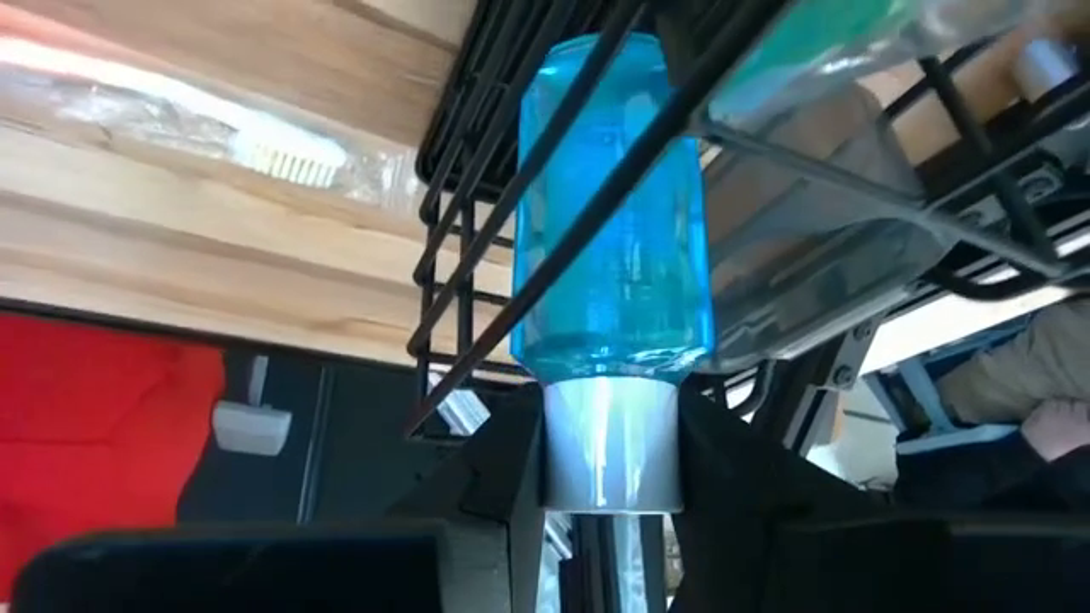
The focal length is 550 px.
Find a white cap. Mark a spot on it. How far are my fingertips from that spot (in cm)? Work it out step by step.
Where the fingertips would meet: pixel (609, 399), depth ≈ 10.9 cm
White cap: pixel (610, 414), depth ≈ 8.3 cm
Forward = object depth − fingertip depth = 8.3 − 10.9 = -2.6 cm
Right of the fingertips ≈ -0.2 cm
Down from the fingertips ≈ -0.2 cm
Total distance = √(forward² + right² + down²) = √((-2.6)² + (-0.2)² + (-0.2)²) = 2.6 cm
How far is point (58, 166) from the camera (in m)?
0.187
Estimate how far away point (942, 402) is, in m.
1.323
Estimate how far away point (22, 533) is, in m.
0.553
